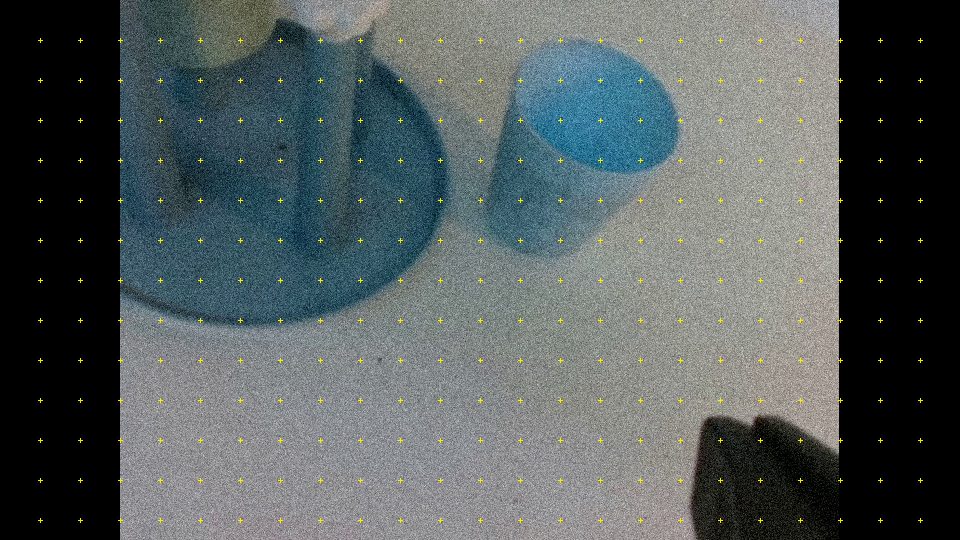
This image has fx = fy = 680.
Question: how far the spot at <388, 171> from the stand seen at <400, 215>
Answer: Straight line: 3 centimeters.

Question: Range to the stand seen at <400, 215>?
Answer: 34 centimeters, roughly.

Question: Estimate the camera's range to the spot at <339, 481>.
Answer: I'd estimate 27 centimeters.

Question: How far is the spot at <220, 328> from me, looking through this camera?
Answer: Depth: 29 centimeters.

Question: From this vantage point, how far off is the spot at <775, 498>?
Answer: Looks like 9 centimeters.

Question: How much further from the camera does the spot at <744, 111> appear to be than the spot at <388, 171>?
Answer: 11 centimeters, approximately.

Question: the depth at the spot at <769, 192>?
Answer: Roughly 43 centimeters from the viewpoint.

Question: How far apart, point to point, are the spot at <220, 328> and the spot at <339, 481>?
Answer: The distance is about 8 centimeters.

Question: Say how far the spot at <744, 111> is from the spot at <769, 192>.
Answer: Close to 7 centimeters.

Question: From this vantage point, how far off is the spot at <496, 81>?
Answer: It's about 42 centimeters away.

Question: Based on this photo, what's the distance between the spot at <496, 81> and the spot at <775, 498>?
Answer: It comes to 36 centimeters.

